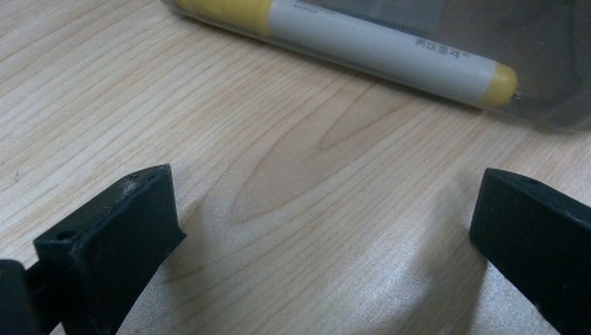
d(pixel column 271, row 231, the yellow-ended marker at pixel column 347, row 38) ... 7.3 centimetres
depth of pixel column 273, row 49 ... 13.1 centimetres
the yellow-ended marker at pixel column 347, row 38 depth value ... 10.8 centimetres
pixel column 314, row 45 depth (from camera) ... 11.4 centimetres
